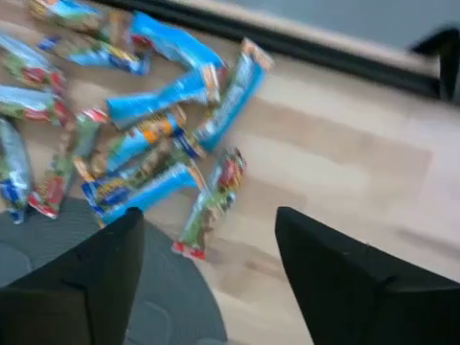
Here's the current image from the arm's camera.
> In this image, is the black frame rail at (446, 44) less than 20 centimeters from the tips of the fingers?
No.
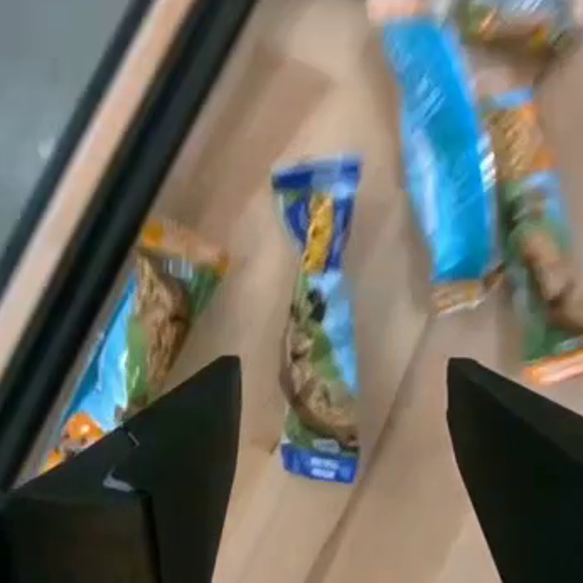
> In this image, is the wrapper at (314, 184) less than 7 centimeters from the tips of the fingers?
No.
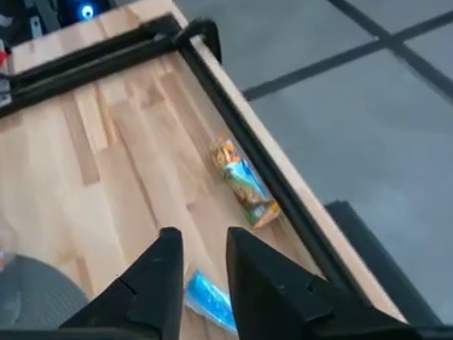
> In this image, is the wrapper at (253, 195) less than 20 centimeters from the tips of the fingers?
No.
